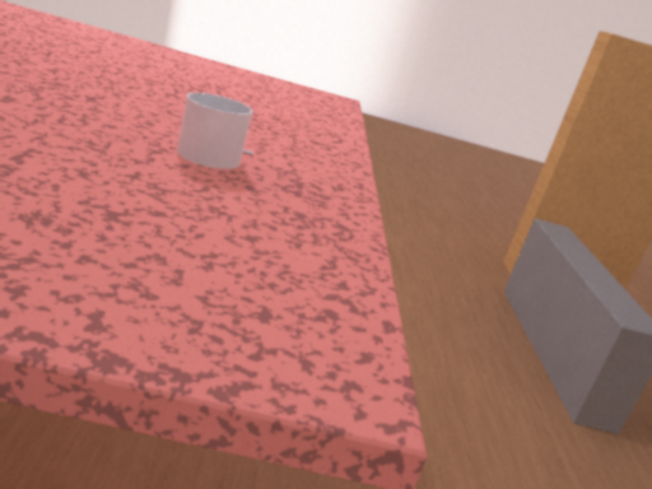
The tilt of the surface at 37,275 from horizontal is 0 deg.
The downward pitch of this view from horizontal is 22 deg.
